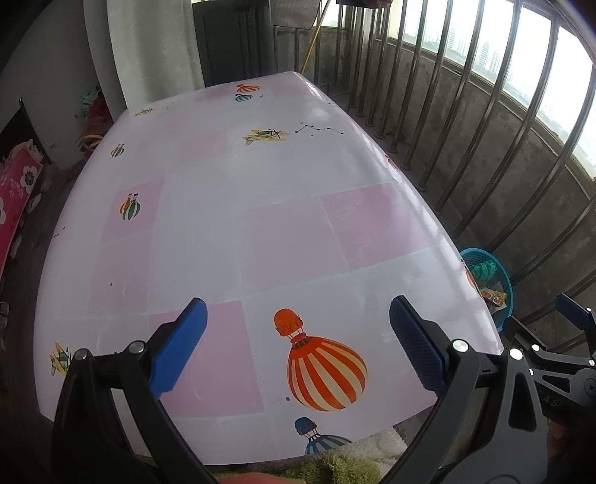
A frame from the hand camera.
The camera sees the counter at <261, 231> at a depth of 230 millimeters.
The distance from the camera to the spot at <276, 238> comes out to 225 millimeters.
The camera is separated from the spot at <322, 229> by 231 millimeters.
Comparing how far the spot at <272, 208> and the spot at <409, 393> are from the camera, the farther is the spot at <272, 208>.
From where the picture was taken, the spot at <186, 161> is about 304 millimeters away.
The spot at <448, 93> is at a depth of 654 millimeters.
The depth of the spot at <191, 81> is 737 millimeters.
